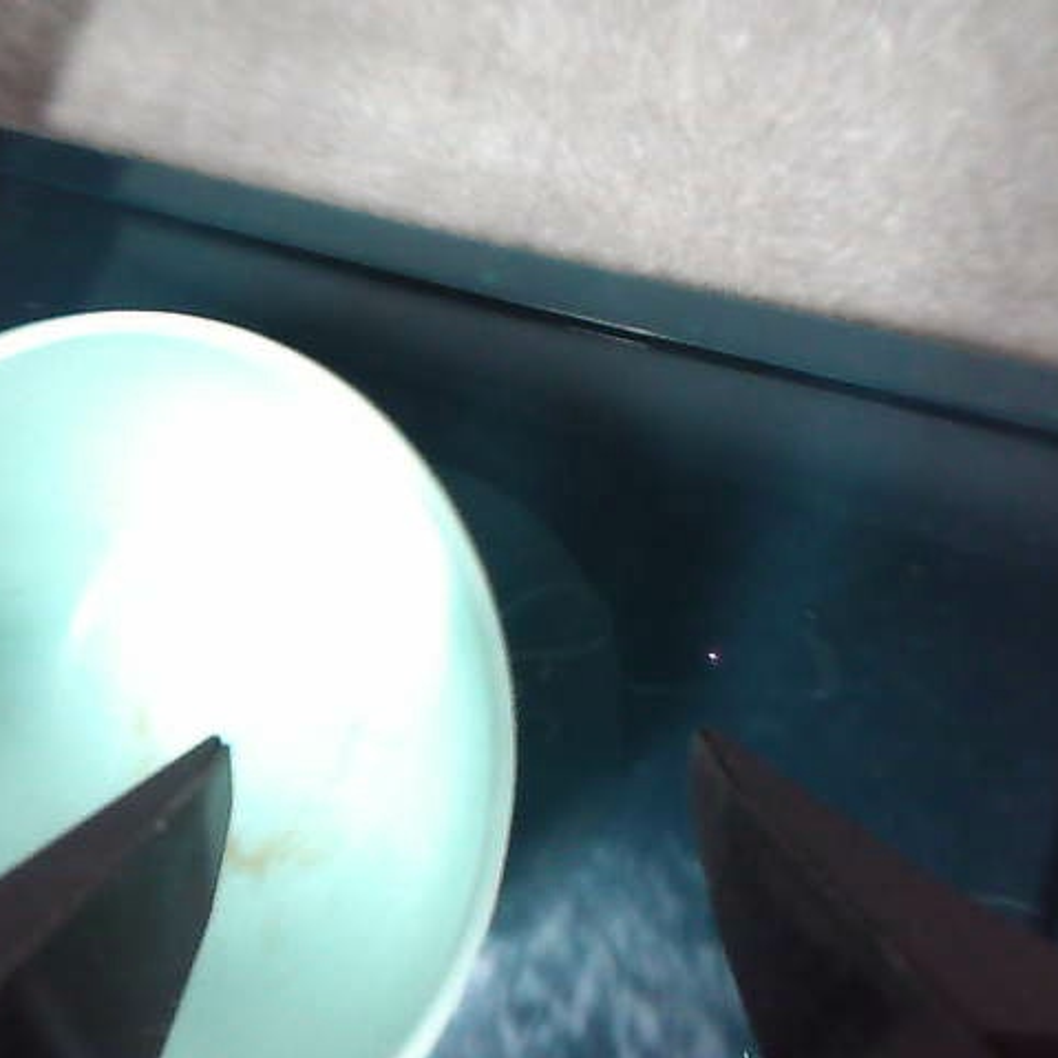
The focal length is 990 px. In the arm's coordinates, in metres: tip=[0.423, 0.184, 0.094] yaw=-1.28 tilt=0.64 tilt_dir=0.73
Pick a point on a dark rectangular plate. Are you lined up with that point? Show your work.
Dark rectangular plate: pixel (794, 555)
Going straight down, the gripper lands at: (479, 765)
Offset right in the image ≈ 0.041 m
Offset up in the image ≈ 0.034 m
Image right, in the arm's axes = (cos(yaw), sin(yaw)) = (cos(-1.28), sin(-1.28)) = (0.287, -0.958)
Image up, in the arm's axes = (-sin(yaw), cos(yaw)) = (0.958, 0.287)
Move = offset right × image right + offset up × image up = 0.041 × (0.287, -0.958) + 0.034 × (0.958, 0.287) = (0.044, -0.030) m
Target = tip + move = (0.423, 0.184) + (0.044, -0.030) = (0.467, 0.154) m
Length of the move = √(0.044² + (-0.030)²) = 0.053 m
Lined up (within 0.02 m)? 0.053 ≥ 0.02, so no
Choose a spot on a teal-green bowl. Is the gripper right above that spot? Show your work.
Teal-green bowl: pixel (67, 665)
Going straight down, the gripper lands at: (479, 765)
Offset right in the image ≈ -0.089 m
Offset up in the image ≈ 0.015 m
Image right, in the arm's axes = (cos(yaw), sin(yaw)) = (cos(-1.28), sin(-1.28)) = (0.287, -0.958)
Image up, in the arm's axes = (-sin(yaw), cos(yaw)) = (0.958, 0.287)
Move = offset right × image right + offset up × image up = -0.089 × (0.287, -0.958) + 0.015 × (0.958, 0.287) = (-0.011, 0.090) m
Target = tip + move = (0.423, 0.184) + (-0.011, 0.090) = (0.412, 0.274) m
Length of the move = √((-0.011)² + 0.090²) = 0.091 m
Lined up (within 0.02 m)? 0.091 ≥ 0.02, so no
